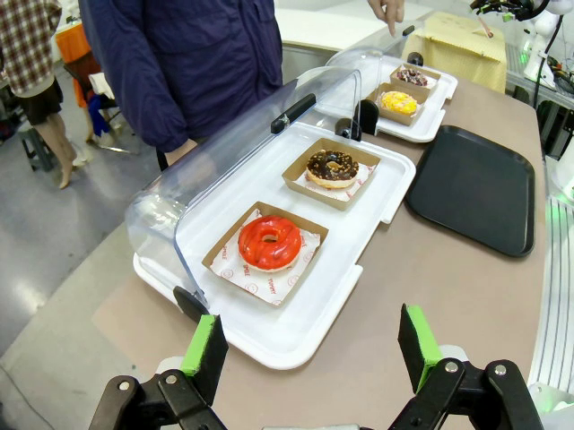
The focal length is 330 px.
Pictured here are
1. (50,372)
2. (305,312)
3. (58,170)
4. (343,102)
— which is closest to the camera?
(305,312)

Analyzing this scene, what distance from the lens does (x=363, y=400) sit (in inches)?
13.42

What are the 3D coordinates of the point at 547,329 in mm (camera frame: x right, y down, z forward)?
(510, 214, 462)

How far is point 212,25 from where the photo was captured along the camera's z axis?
22.54 inches

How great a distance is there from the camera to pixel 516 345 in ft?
1.181

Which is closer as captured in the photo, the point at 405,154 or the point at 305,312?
the point at 305,312

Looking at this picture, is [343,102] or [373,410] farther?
[343,102]

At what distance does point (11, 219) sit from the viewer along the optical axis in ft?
6.074

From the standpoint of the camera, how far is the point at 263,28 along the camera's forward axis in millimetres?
673

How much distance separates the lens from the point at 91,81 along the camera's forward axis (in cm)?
197.7

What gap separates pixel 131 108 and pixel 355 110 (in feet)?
1.479

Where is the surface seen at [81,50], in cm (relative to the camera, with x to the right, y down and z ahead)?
(-160.4, -132.2, 193.0)

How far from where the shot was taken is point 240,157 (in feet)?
1.177

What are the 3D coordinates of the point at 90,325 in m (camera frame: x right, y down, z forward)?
(-0.908, 0.489, 1.257)

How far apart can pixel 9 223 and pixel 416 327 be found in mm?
2761

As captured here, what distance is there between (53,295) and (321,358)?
1624 mm

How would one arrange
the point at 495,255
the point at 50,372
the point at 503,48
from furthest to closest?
the point at 503,48 → the point at 50,372 → the point at 495,255

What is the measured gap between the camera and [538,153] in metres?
0.657

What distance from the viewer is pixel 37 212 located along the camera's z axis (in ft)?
6.193

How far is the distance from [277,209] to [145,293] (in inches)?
9.54

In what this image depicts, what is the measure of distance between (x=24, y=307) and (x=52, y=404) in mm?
675

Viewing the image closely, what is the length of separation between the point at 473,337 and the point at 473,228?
20.6 cm

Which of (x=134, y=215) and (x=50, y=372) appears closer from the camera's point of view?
(x=134, y=215)
